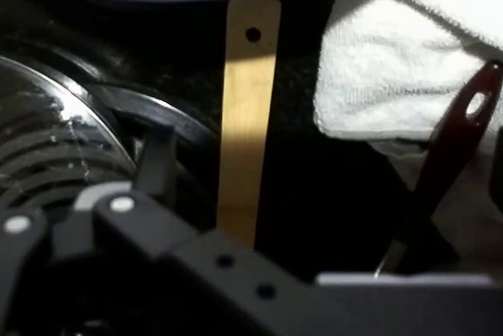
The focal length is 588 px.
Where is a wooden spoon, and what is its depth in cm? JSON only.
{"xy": [248, 113], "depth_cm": 31.8}
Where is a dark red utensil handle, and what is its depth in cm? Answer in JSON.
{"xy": [450, 152], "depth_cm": 27.4}
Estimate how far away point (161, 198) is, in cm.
12.7
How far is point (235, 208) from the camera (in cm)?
33.1
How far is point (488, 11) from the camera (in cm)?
22.6
